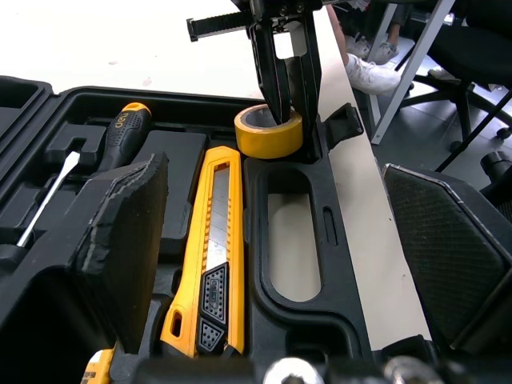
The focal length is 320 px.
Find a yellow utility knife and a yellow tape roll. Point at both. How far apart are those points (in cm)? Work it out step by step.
Yellow utility knife: at (203, 324), depth ≈ 12.8 cm
Yellow tape roll: at (262, 139), depth ≈ 19.0 cm
Offset in the image plane ≈ 8.9 cm
Depth offset = 19.0 − 12.8 = 6.2 cm
Total distance = √(offset in the image plane² + depth offset²) = √(8.9² + 6.2²) = 10.8 cm
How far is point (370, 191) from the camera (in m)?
0.205
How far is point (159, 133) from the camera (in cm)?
20.9
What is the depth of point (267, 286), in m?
0.136
